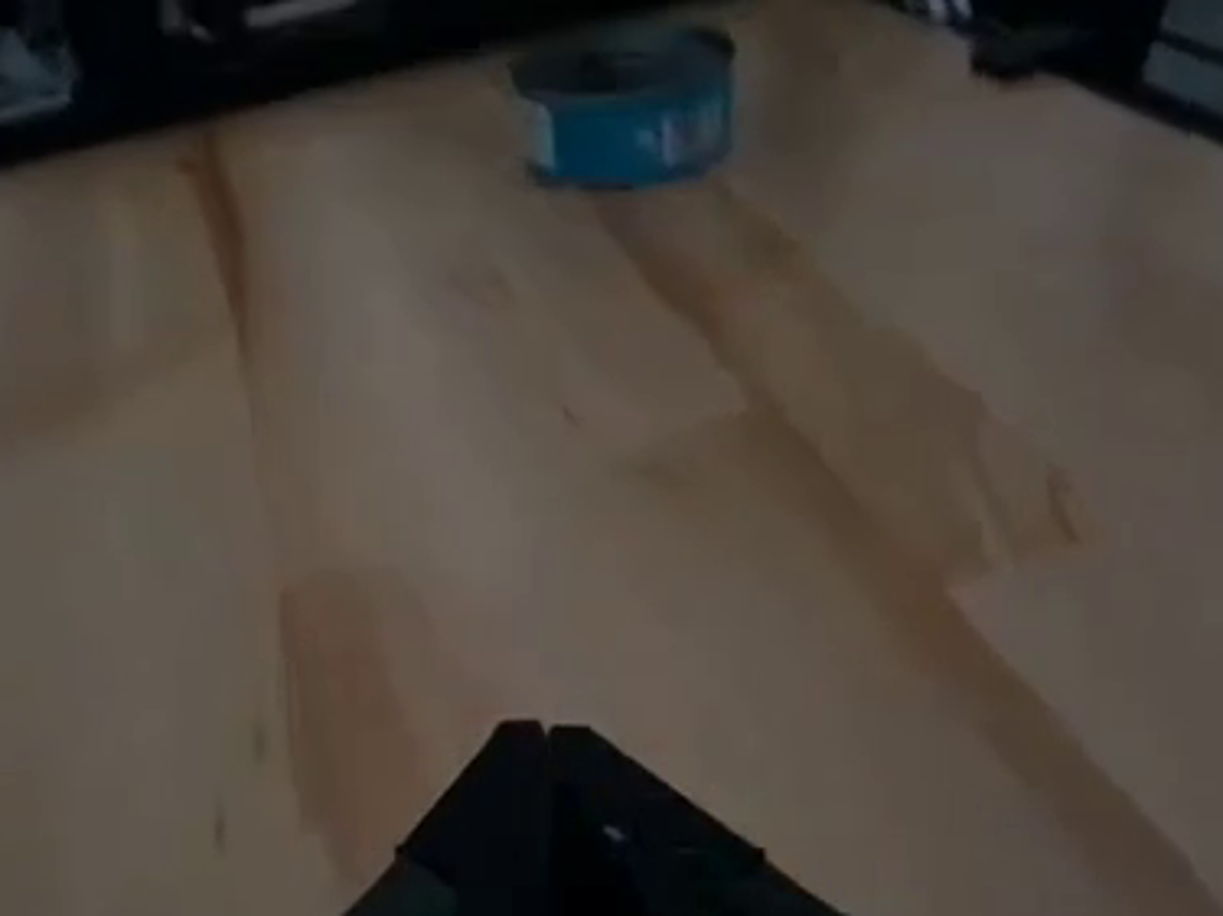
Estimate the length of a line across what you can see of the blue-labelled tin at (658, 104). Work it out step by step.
Actual size: about 8.0 cm
Edge pixels: (520, 104), (735, 104)
Apparent size = 735 - 520 = 215 px
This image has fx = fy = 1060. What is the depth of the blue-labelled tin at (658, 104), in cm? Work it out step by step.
Distance = focal length * actual size / apparent size = 1060 * 8.0 / 215 = 39.4 cm
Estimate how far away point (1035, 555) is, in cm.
23.0
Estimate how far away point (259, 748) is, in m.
0.22
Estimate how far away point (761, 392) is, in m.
0.29
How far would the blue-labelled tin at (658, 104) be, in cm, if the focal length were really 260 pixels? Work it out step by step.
Distance = focal length * actual size / apparent size = 260 * 8.0 / 215 = 9.7 cm
